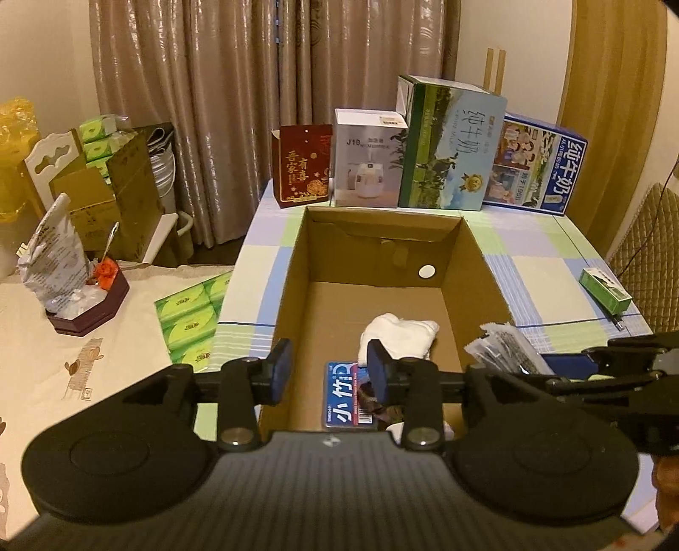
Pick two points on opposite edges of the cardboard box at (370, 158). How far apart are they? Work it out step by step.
Physical size ≈ 13.9 cm
Opposite edges: (332, 156), (403, 161)
Size in the image = √((403 − 332)² + (161 − 156)²) = 71 px
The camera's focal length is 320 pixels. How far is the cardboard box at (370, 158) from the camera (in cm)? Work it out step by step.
Depth = focal length × physical size / size in the image = 320 × 13.9 / 71 = 62.6 cm
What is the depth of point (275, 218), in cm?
61.4
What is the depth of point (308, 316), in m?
0.425
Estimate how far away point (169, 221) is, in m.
1.249
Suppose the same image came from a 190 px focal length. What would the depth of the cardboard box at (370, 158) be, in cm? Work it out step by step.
Depth = focal length × physical size / size in the image = 190 × 13.9 / 71 = 37.2 cm
